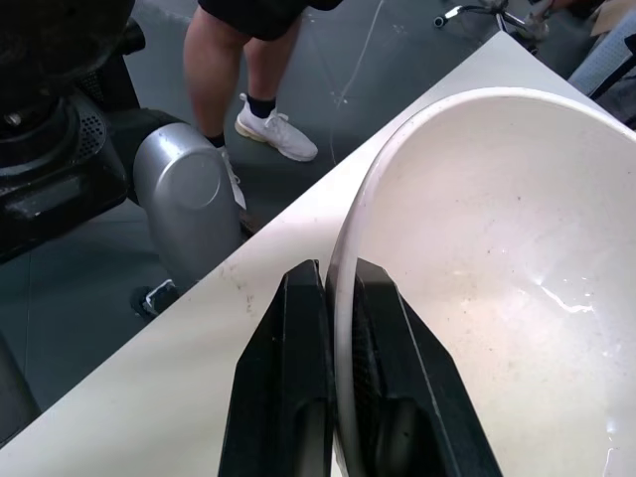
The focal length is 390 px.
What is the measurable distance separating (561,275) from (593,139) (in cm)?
5.2

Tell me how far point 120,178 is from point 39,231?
8.1cm

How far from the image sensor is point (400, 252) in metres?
0.127

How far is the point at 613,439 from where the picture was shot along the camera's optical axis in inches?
5.28

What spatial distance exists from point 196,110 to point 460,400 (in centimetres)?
94.0

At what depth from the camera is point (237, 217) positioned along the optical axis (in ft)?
1.509

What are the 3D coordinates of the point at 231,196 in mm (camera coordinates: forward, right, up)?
(432, -90, 46)

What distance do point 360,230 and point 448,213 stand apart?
69mm

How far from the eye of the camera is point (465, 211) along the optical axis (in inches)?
5.29

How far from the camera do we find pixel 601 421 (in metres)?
0.136

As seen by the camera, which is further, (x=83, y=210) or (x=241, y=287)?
(x=83, y=210)

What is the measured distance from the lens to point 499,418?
5.15 inches

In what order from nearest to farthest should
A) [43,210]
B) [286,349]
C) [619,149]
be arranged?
[286,349] < [619,149] < [43,210]

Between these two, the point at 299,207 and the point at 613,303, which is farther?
the point at 299,207

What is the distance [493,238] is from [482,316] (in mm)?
29

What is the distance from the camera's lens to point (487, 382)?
0.134 metres

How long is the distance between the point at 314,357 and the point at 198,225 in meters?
0.366

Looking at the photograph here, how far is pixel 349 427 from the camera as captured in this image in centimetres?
6.5

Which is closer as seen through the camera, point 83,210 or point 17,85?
point 17,85

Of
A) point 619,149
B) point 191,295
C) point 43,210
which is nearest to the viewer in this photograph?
point 619,149

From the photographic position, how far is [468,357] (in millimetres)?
135

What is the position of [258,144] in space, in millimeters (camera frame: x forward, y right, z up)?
(1123, -154, 268)

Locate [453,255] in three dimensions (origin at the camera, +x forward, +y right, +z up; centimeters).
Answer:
(13.9, 5.0, -0.6)
